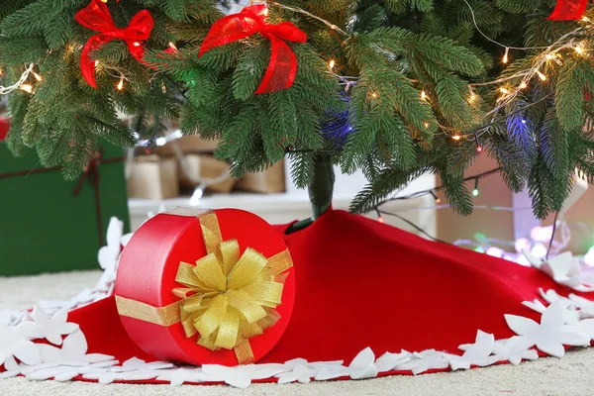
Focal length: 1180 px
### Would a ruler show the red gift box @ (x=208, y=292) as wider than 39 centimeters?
no

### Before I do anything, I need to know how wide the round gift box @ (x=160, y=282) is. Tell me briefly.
The round gift box @ (x=160, y=282) is roughly 19 centimeters across.

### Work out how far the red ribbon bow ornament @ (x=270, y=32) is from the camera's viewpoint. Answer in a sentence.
Looking through the camera, the red ribbon bow ornament @ (x=270, y=32) is about 136 centimeters away.

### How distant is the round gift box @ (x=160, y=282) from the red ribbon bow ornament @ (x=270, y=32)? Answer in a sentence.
The real-world distance between the red ribbon bow ornament @ (x=270, y=32) and the round gift box @ (x=160, y=282) is approximately 32 centimeters.

